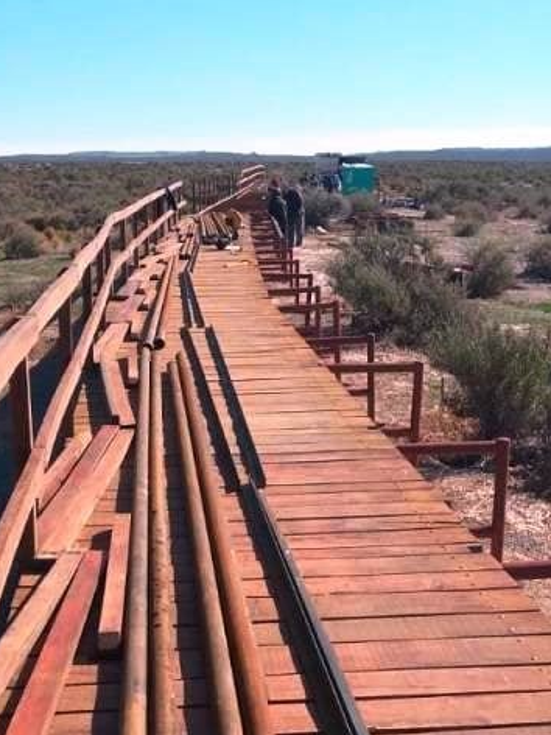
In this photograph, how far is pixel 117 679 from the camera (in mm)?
3816

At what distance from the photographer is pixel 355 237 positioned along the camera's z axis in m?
27.9

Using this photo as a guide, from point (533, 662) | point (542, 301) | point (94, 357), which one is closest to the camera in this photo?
point (533, 662)

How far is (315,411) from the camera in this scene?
842cm

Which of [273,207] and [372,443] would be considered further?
[273,207]

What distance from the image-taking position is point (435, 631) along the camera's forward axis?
14.4 ft

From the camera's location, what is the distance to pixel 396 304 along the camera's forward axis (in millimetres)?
17298

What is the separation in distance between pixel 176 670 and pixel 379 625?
0.87m

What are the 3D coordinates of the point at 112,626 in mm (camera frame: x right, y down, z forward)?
(-535, 851, 4141)

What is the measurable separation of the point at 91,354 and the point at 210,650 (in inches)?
181

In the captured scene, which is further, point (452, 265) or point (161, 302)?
point (452, 265)

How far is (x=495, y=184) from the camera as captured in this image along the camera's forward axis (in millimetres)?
70732

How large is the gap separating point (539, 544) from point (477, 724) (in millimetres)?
5939

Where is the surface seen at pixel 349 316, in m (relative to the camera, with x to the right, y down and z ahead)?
(0.97, -0.65, 17.04)

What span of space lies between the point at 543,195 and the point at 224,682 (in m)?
55.8

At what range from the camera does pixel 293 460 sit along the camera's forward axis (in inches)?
278

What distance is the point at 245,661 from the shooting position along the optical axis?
3818 mm

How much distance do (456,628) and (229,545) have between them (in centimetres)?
110

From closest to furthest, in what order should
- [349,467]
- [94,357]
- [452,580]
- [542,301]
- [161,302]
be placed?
1. [452,580]
2. [349,467]
3. [94,357]
4. [161,302]
5. [542,301]

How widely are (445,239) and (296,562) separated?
1257 inches

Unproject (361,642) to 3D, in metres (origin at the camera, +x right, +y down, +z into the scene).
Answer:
(0.29, 0.93, 4.27)

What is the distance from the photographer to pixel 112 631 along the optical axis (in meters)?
4.10

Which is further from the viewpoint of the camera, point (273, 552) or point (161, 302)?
point (161, 302)
